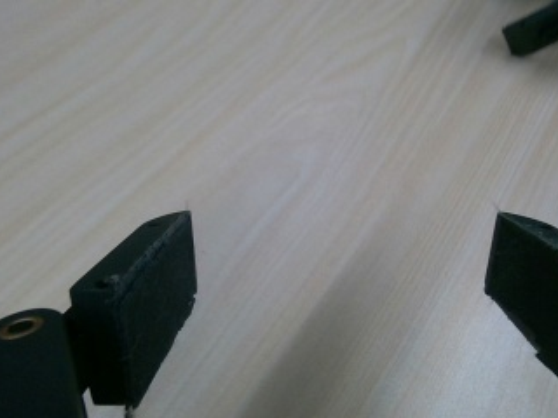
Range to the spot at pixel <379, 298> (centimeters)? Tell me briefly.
Roughly 16.3 centimetres.
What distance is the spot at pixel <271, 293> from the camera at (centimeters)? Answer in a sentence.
Its depth is about 16.7 centimetres.
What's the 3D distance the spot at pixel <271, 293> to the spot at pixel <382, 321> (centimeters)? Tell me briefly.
~5.0 centimetres
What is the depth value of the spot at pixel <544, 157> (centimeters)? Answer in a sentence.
It's 19.5 centimetres away.
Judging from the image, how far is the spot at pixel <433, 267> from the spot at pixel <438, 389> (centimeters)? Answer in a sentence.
It comes to 5.1 centimetres.
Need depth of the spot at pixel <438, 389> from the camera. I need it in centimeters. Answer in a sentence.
I'd estimate 14.6 centimetres.
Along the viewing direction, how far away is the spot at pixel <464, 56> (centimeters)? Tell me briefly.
Close to 23.3 centimetres.
